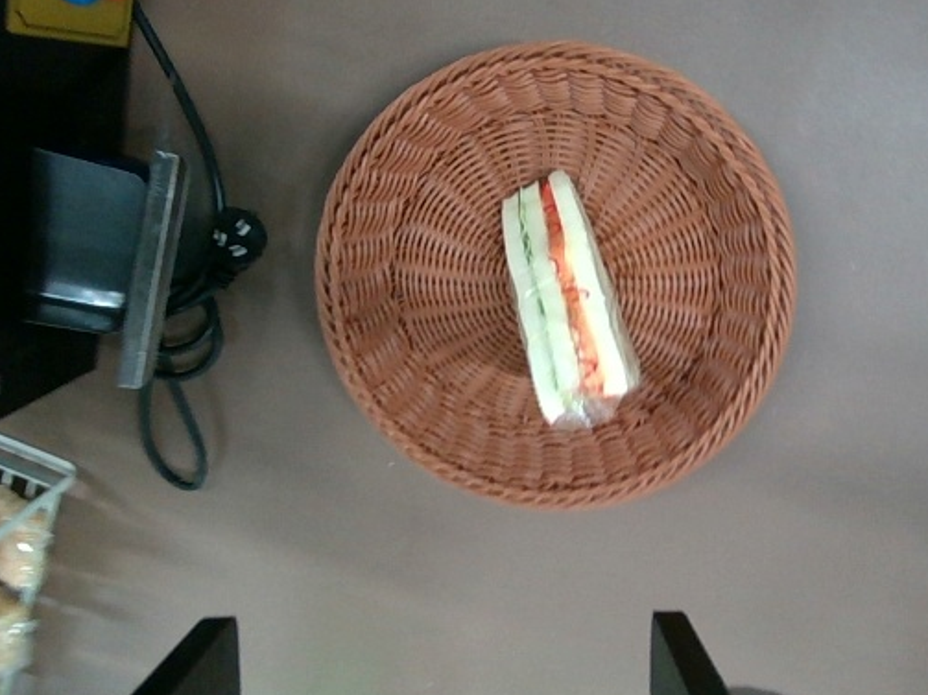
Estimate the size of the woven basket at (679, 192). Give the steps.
Real size ≈ 28.8 cm
Opposite edges: (389, 106), (724, 441)
Apparent size = √((724 − 389)² + (441 − 106)²) = 474 px
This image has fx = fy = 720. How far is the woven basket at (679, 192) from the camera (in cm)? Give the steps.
Depth = focal length × real size ÷ apparent size = 720 × 28.8 ÷ 474 = 43.7 cm
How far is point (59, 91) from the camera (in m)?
0.40
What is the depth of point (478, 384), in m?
0.50
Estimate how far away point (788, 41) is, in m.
0.43
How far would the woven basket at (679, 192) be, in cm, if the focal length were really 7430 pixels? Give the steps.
Depth = focal length × real size ÷ apparent size = 7430 × 28.8 ÷ 474 = 451.4 cm
